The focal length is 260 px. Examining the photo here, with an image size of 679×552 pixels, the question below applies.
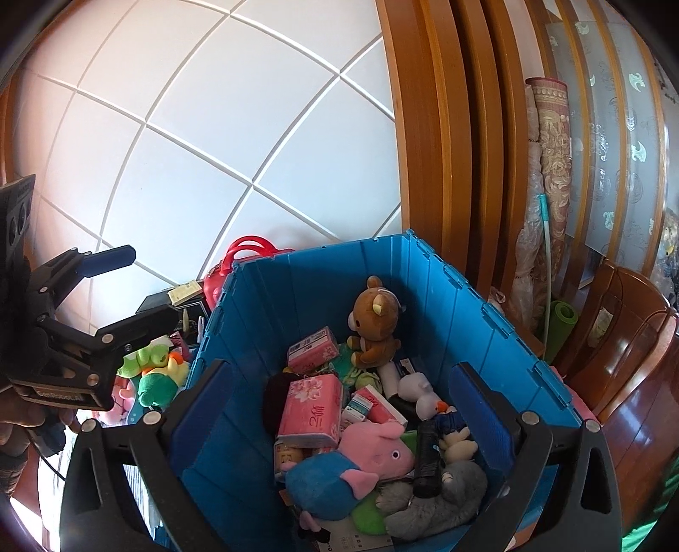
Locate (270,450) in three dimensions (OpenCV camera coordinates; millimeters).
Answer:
(-120, 283, 381)

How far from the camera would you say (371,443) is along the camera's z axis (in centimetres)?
31.1

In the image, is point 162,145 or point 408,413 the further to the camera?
point 162,145

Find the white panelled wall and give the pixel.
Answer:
(211, 127)

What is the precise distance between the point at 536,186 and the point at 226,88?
3.643 feet

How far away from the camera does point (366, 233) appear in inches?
33.69

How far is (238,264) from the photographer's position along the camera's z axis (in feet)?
1.741

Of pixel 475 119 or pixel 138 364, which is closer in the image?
pixel 138 364

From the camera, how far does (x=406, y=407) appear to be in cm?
45.9

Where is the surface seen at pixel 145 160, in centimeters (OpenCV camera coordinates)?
(-58.8, -38.7, 56.1)

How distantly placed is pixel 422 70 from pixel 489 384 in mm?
767

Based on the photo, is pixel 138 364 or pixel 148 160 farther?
pixel 148 160

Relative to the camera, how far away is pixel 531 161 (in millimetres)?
695

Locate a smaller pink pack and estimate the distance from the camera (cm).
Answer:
(312,350), 58.2 cm

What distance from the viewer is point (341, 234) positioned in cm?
83.8

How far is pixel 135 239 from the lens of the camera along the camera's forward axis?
0.666 metres

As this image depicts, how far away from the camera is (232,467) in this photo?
0.254 m

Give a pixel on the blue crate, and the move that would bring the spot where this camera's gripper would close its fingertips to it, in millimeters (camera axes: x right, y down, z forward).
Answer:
(322, 271), offset (-39, -72, 463)

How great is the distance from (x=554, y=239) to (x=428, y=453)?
3.380 ft

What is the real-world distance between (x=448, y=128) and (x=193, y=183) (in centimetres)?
74.8
